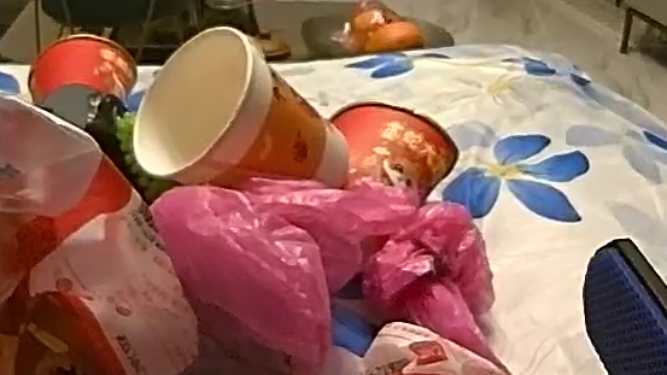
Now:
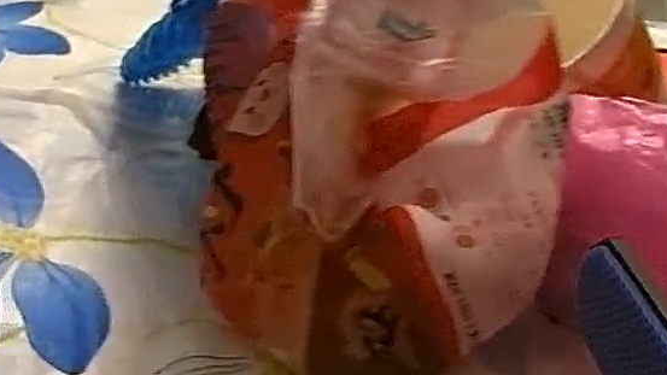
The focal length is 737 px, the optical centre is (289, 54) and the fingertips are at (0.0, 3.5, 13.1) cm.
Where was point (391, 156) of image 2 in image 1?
[37, 254]
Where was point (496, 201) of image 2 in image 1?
[121, 283]
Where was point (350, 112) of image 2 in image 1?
out of view
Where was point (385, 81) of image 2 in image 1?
out of view
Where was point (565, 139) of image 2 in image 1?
[158, 232]
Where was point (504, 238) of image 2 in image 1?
[146, 308]
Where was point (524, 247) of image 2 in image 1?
[165, 314]
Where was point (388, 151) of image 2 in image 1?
[35, 250]
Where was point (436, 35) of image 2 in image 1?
[20, 174]
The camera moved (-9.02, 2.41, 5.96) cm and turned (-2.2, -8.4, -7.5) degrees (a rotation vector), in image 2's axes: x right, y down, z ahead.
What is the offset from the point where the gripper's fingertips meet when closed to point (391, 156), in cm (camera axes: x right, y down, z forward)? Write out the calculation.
In image 1: (37, 254)
Lens distortion: too large to triangulate
Depth ≈ 20.3 cm
Right of the camera = (x − centre x) × depth ÷ focal length = (391 − 289) × 20.3 ÷ 737 = 2.8 cm
Down from the camera = (y − centre y) × depth ÷ focal length = (156 − 54) × 20.3 ÷ 737 = 2.8 cm
Offset = (right, down, depth) − fingertips = (2.8, 2.8, 20.3) − (0.0, 3.5, 13.1) = (2.8, -0.7, 7.2) cm
If I closed now, would that point be between the fingertips? no
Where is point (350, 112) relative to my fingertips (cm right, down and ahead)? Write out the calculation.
In image 1: out of view, so can't triangulate
Depth ≈ 17.9 cm
Right of the camera = (x − centre x) × depth ÷ focal length = (350 − 289) × 17.9 ÷ 737 = 1.5 cm
Down from the camera = (y − centre y) × depth ÷ focal length = (112 − 54) × 17.9 ÷ 737 = 1.4 cm
Offset = (right, down, depth) − fingertips = (1.5, 1.4, 17.9) − (0.0, 3.5, 13.1) = (1.5, -2.1, 4.8) cm
If I closed now, would that point be between the fingertips? no
